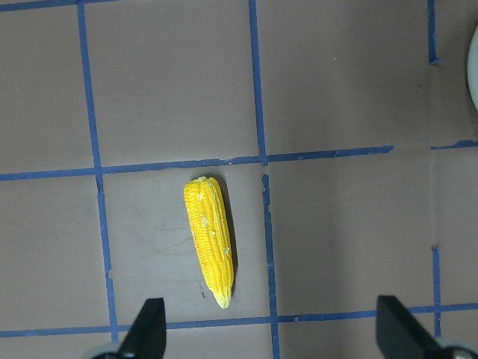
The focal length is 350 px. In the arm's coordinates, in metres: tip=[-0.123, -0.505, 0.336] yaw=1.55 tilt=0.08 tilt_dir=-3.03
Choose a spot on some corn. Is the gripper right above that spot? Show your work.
Corn: pixel (203, 196)
Spot straight below the gripper: (254, 211)
Error right in the image ≈ -0.068 m
Error up in the image ≈ 0.028 m
Image right, in the arm's axes = (cos(yaw), sin(yaw)) = (cos(1.55), sin(1.55)) = (0.021, 1.000)
Image up, in the arm's axes = (-sin(yaw), cos(yaw)) = (-1.000, 0.021)
Move = error right × image right + error up × image up = -0.068 × (0.021, 1.000) + 0.028 × (-1.000, 0.021) = (-0.029, -0.067) m
New position = tip + move = (-0.123, -0.505) + (-0.029, -0.067) = (-0.152, -0.572) m
Distance to move = √((-0.029)² + (-0.067)²) = 0.073 m
Lined up (within 0.02 m)? 0.073 ≥ 0.02, so no
